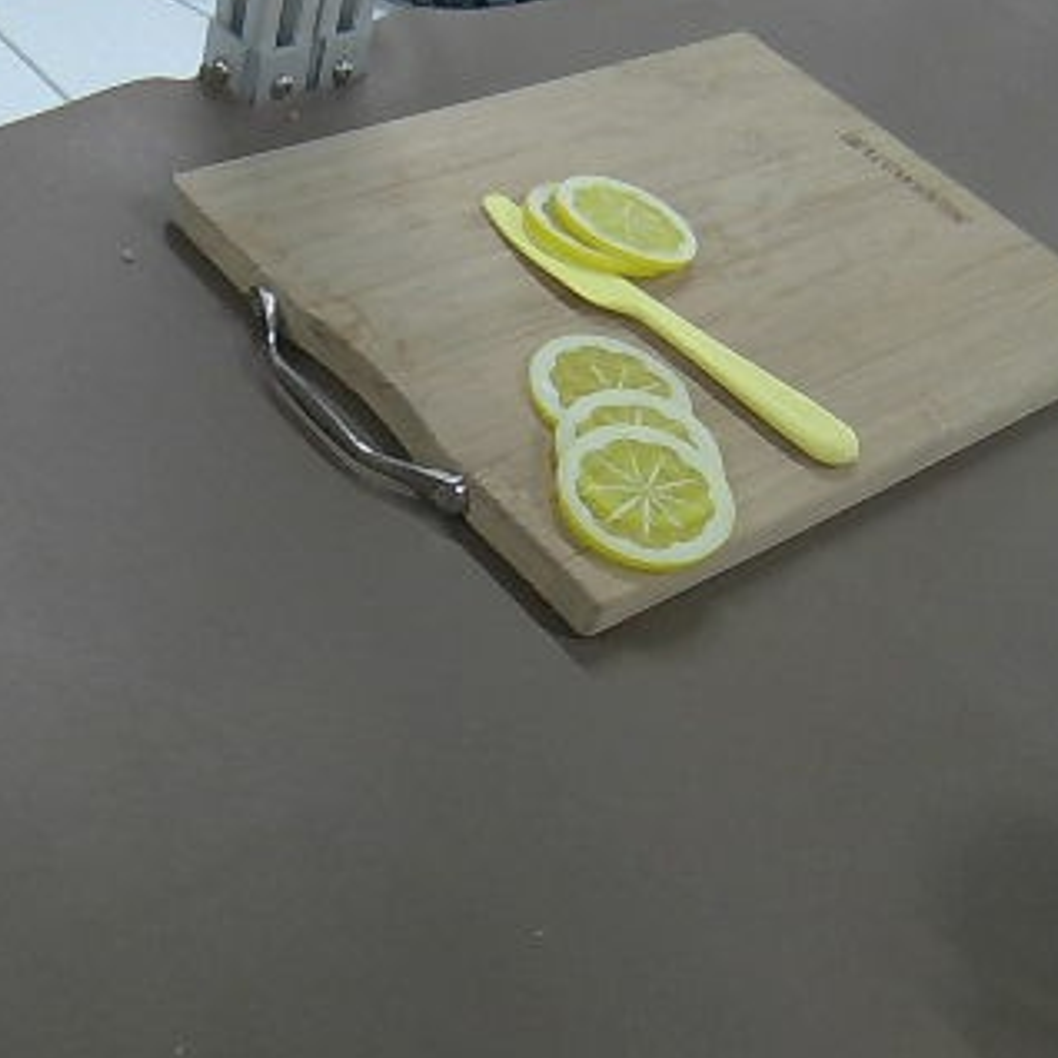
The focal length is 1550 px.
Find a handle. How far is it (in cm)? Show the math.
Pixel: (780, 404)
Opposite edges: (631, 292), (854, 460)
Apparent span = sqrt((854 - 631)^2 + (460 - 292)^2) = 279 px
Actual span ≈ 10.1 cm
Distance from the camera = focal length * actual span / apparent span = 1550 * 10.1 / 279 = 56.1 cm
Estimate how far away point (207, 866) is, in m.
0.403
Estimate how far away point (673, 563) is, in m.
0.474
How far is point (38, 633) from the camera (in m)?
0.441
